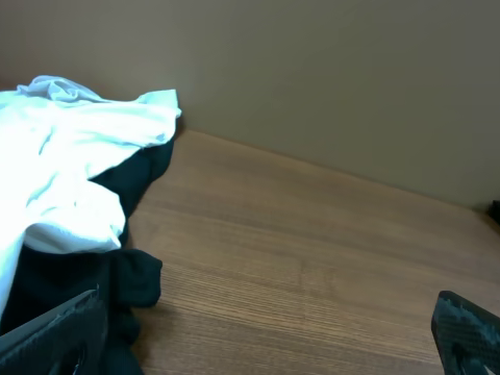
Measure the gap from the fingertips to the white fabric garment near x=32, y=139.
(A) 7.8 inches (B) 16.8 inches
B
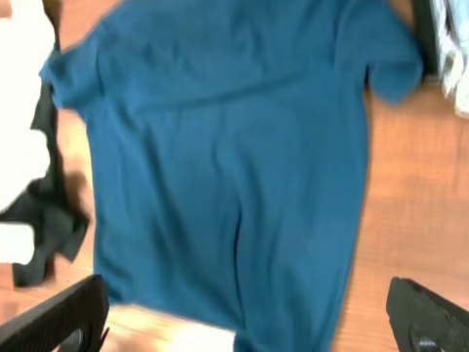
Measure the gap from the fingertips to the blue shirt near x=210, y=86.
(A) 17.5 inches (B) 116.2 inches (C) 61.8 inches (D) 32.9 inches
A
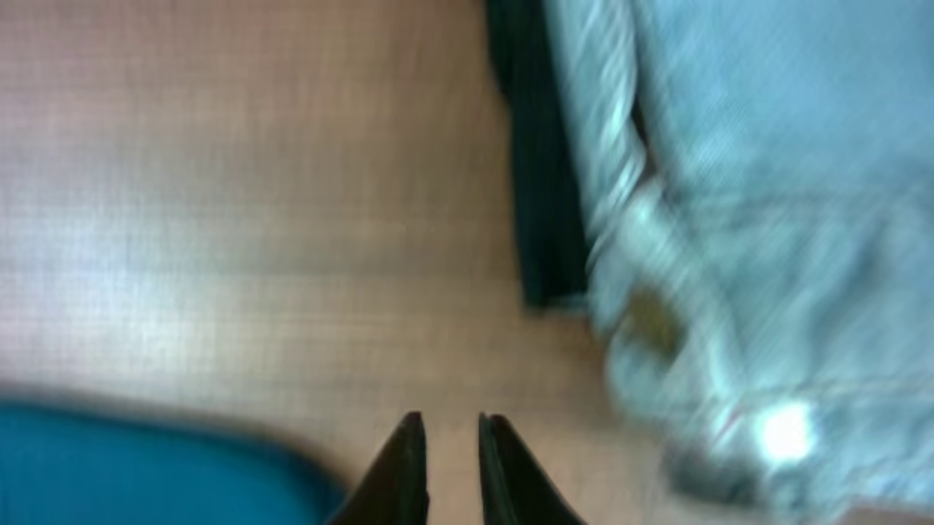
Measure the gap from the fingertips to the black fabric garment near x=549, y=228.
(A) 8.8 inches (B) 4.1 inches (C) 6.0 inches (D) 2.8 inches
D
